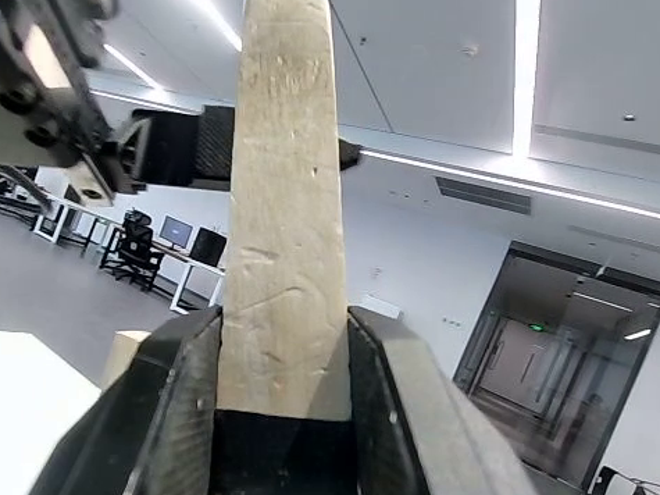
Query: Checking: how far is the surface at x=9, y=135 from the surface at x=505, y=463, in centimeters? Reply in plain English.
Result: From the surface at x=9, y=135 to the surface at x=505, y=463 it is 14.1 cm.
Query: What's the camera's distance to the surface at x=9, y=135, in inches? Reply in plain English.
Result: The surface at x=9, y=135 has a depth from the camera of 4.5 in.
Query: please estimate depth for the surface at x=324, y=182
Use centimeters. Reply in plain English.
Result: The distance from the camera to the surface at x=324, y=182 is 10.6 cm.
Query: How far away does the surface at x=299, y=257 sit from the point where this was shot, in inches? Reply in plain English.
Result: The range from the camera to the surface at x=299, y=257 is 3.8 in.
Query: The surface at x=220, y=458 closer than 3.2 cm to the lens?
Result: no
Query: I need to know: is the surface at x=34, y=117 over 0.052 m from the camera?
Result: yes
